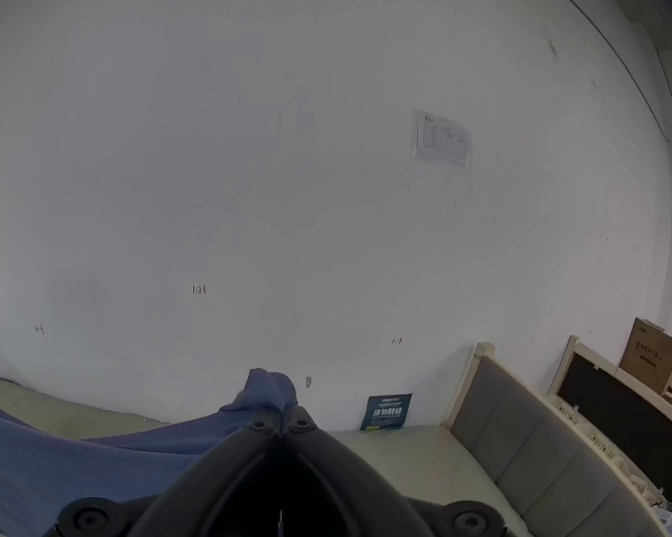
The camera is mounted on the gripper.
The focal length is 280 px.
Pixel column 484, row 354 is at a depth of 0.877 metres.
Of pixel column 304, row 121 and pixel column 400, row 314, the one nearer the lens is pixel column 304, row 121.
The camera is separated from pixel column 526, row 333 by 1.048 metres.
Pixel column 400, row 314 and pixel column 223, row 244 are 0.568 metres apart.
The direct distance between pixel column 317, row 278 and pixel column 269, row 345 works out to 0.242 metres.
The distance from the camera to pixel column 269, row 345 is 0.771 metres.
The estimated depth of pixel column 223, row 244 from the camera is 0.686 metres.
